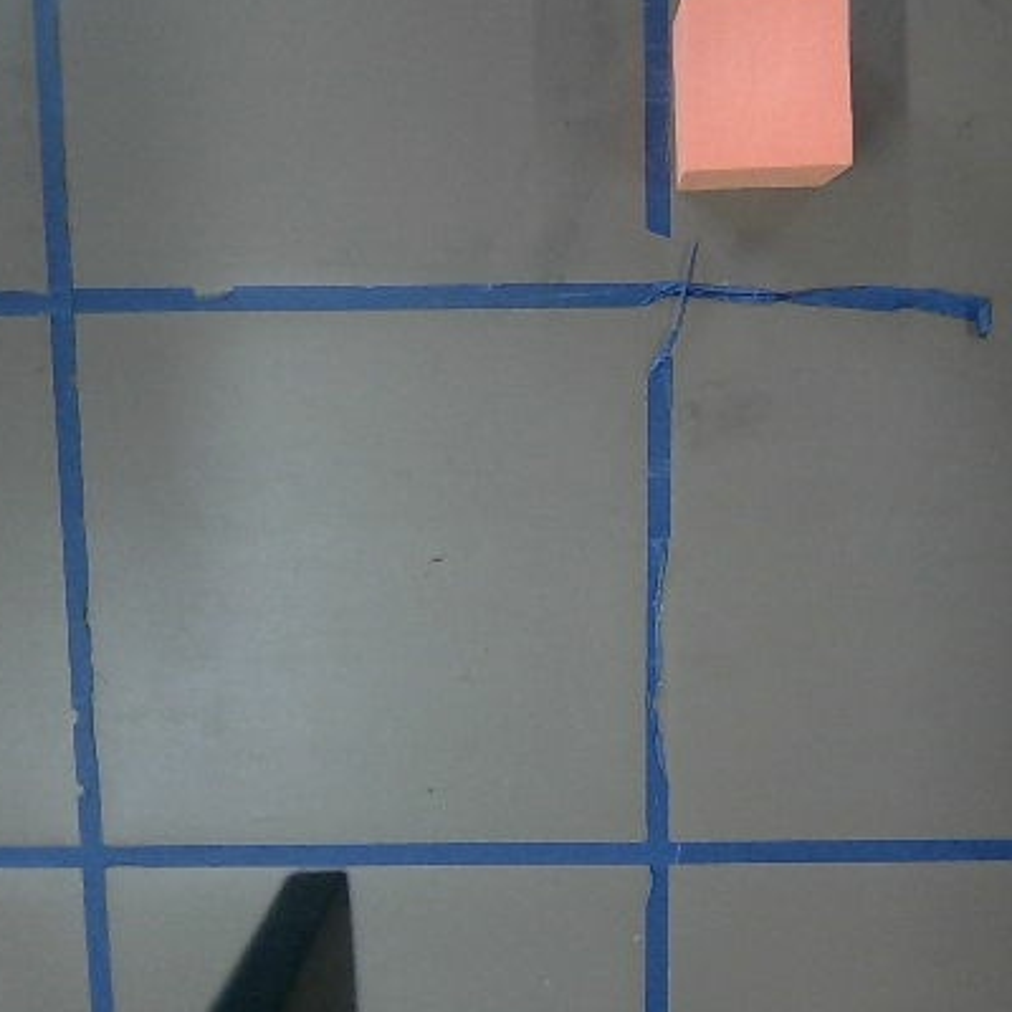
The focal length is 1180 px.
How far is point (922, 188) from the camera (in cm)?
47.1
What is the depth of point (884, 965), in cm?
51.0
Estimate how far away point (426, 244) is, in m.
0.474
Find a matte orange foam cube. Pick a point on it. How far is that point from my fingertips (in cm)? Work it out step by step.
Where the fingertips would meet: pixel (702, 892), depth: about 16.0 cm
Matte orange foam cube: pixel (757, 54), depth: about 40.8 cm
Ahead = object depth - fingertip depth = 40.8 - 16.0 = 24.8 cm
Right of the fingertips: about 3.8 cm
Down from the fingertips: about -20.2 cm
Straight-line distance = sqrt(ahead^2 + right^2 + down^2) = sqrt(24.8^2 + 3.8^2 + (-20.2)^2) = 32.2 cm
